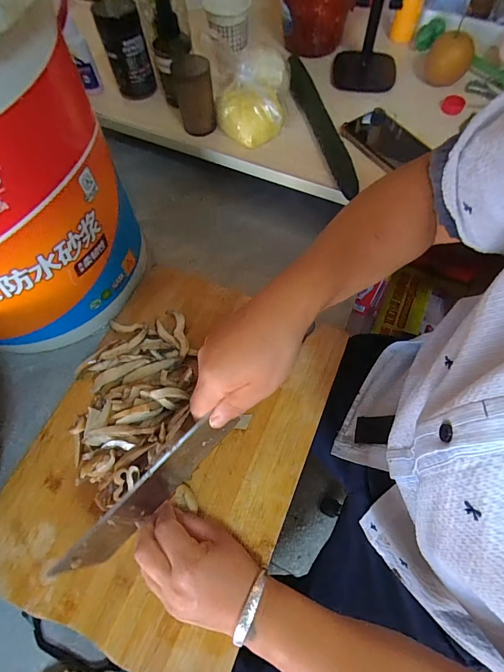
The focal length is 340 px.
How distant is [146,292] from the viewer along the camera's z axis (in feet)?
1.531

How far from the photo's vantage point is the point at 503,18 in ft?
2.046

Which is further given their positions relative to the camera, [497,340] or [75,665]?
[75,665]

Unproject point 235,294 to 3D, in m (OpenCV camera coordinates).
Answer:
(-0.022, -0.054, 0.467)

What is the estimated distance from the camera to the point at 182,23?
1.913ft

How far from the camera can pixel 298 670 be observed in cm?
24.3

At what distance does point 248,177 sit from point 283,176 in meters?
0.064

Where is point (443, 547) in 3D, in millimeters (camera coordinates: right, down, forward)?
(123, 136, 203)

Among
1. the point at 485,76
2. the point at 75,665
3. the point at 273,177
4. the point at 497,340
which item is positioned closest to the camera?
the point at 497,340

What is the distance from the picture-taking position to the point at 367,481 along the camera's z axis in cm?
37.9

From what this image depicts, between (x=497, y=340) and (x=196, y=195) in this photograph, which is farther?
(x=196, y=195)

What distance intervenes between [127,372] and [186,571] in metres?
0.217

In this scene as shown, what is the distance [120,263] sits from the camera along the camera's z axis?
1.425ft

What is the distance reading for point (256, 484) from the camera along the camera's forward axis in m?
0.351

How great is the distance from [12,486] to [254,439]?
0.864ft

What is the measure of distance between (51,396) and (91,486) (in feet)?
0.455

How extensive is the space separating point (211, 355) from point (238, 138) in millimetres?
407

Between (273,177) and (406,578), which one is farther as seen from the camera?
(273,177)

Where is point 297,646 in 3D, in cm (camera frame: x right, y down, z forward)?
(3.6, 24.3, 24.7)

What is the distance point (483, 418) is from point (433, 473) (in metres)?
0.055

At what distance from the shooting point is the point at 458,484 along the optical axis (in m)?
0.193

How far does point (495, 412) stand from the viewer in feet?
0.580

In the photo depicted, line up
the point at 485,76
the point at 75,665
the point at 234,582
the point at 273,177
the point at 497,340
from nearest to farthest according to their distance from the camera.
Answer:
the point at 497,340
the point at 234,582
the point at 75,665
the point at 273,177
the point at 485,76
